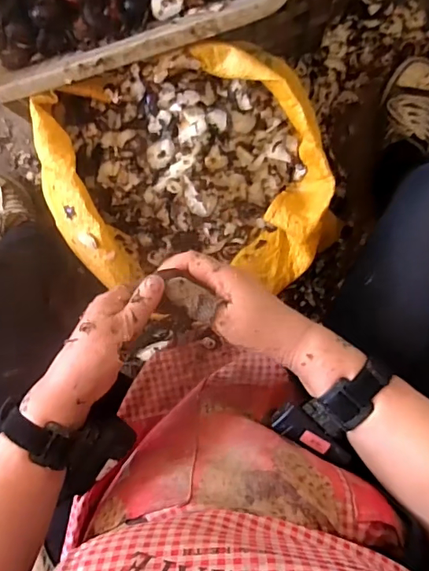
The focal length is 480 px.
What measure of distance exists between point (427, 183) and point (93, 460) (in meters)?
0.384

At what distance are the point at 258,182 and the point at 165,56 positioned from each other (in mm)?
163

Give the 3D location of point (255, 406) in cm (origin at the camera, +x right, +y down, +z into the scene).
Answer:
(3.8, 11.4, 44.6)

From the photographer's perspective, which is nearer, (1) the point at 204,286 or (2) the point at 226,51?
(1) the point at 204,286

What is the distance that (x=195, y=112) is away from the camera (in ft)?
1.712

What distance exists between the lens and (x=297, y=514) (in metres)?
0.346

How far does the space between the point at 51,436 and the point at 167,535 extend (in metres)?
0.132

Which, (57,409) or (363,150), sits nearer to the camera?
(57,409)

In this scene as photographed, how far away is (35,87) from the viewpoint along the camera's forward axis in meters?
0.505

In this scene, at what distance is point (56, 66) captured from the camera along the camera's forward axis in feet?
1.654

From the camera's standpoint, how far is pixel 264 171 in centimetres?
54.7

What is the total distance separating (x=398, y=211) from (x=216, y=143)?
0.202m

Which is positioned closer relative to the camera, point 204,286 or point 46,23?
point 204,286

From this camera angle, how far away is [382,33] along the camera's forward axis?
0.820 m

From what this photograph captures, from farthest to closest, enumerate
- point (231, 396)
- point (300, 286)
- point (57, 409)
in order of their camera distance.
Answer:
1. point (300, 286)
2. point (231, 396)
3. point (57, 409)

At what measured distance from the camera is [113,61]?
19.39 inches

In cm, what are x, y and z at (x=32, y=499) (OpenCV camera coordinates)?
(-14.3, 16.8, 36.1)

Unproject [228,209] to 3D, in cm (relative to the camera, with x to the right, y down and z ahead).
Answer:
(1.5, -8.5, 54.2)

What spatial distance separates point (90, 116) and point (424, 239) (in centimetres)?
38.0

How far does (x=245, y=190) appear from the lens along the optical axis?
21.36 inches

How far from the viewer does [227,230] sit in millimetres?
541

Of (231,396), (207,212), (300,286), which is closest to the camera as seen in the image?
(231,396)

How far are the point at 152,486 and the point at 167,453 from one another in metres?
0.040
